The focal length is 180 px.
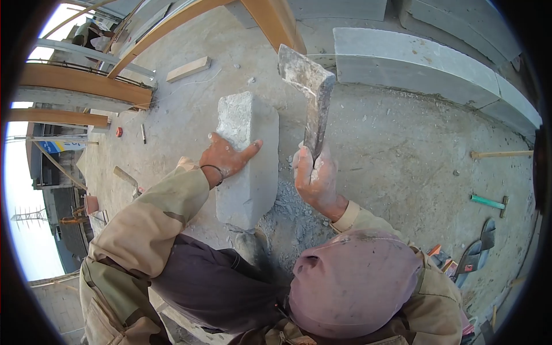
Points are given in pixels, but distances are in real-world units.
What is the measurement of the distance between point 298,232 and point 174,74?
37.00 inches

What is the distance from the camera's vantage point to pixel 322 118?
21.9cm

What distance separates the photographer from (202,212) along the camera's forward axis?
699 mm

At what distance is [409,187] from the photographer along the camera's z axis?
17.65 inches

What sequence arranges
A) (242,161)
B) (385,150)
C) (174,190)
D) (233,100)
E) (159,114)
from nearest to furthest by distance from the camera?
(174,190)
(242,161)
(233,100)
(385,150)
(159,114)

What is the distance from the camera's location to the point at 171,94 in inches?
29.49

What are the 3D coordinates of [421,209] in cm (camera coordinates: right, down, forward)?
(48.1, 12.9, 43.4)

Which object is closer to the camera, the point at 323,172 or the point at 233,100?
the point at 323,172

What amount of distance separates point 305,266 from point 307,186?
0.143 meters

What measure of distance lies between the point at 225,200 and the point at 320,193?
23.7 centimetres

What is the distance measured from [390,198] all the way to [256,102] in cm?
48.2

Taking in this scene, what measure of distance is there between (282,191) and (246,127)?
26.5cm

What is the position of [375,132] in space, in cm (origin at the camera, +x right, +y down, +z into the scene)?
(30.3, -11.7, 48.0)

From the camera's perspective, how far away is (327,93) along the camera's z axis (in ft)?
0.629

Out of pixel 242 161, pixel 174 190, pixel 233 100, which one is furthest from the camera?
pixel 233 100

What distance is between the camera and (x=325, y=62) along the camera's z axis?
51.4 centimetres

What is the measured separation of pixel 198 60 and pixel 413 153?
3.094 feet

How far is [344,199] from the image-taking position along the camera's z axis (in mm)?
332

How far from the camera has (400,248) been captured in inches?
5.23

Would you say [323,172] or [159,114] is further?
[159,114]

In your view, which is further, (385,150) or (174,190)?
(385,150)

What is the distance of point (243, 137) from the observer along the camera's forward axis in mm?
392

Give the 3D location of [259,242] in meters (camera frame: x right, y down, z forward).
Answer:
(-0.065, 0.259, 0.600)
